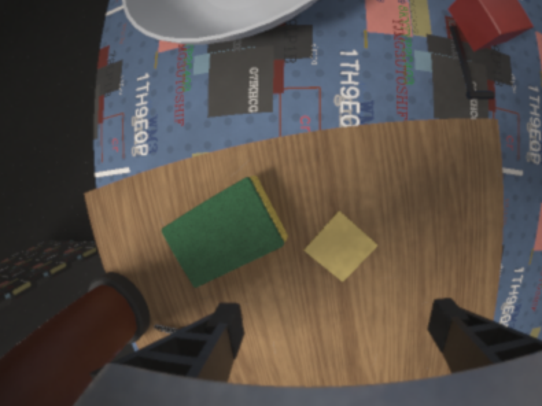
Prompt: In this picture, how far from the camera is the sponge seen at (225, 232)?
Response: 214 mm

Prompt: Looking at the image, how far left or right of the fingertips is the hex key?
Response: 127 mm right

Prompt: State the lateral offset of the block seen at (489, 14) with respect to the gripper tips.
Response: 131 mm right

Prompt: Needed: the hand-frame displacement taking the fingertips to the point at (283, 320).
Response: 39 mm left, 97 mm down, 141 mm forward

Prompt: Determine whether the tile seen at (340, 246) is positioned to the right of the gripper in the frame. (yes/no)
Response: yes

